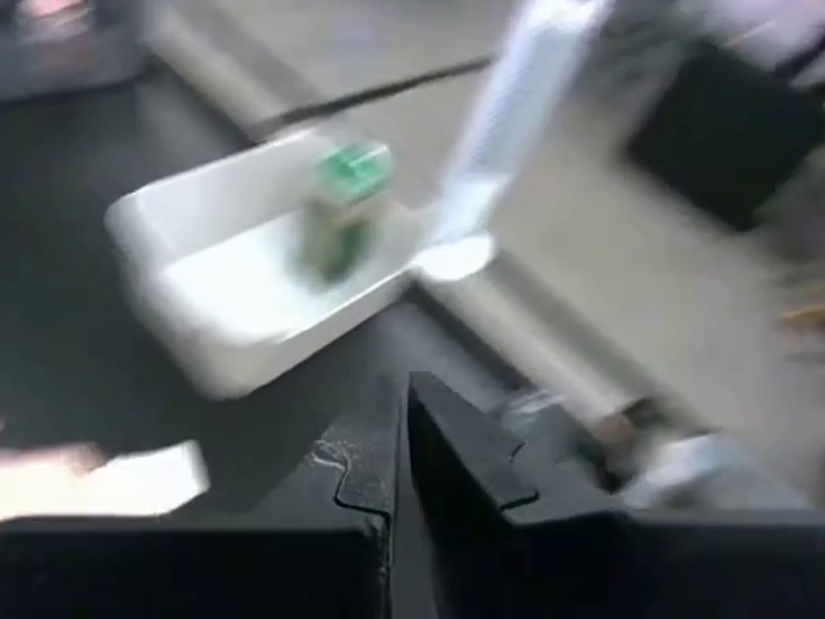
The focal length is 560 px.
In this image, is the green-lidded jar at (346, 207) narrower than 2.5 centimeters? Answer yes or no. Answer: No
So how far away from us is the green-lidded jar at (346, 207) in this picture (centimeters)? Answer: The camera is 38.4 centimeters from the green-lidded jar at (346, 207).
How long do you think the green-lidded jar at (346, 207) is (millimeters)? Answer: It measures roughly 110 millimeters.
